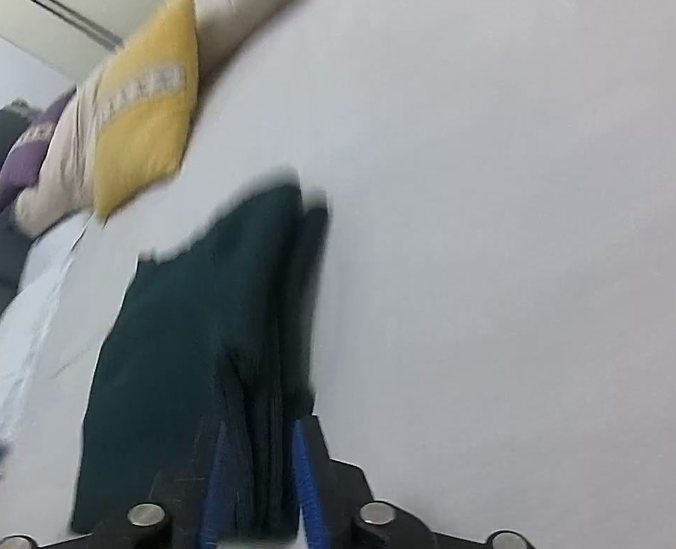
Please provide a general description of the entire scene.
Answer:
A dark green folded piece of fabric, which appears to be a garment, lies on a broad white surface, with the dark jaws of a gripper at the bottom of the view. Yellow, purple and pale cushions are visible toward the upper left. The image is somewhat blurred and tilted.
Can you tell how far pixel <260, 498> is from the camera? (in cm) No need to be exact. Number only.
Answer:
21
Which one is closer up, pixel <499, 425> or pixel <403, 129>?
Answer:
pixel <499, 425>
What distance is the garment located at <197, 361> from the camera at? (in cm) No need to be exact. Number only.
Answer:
29
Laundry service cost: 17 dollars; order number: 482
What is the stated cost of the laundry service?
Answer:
The stated cost of the laundry service is 17 dollars.
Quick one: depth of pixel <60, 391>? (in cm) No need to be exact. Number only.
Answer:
64
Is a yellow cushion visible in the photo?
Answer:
Yes, it is.
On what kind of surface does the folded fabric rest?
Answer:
A white, cloth-covered surface.
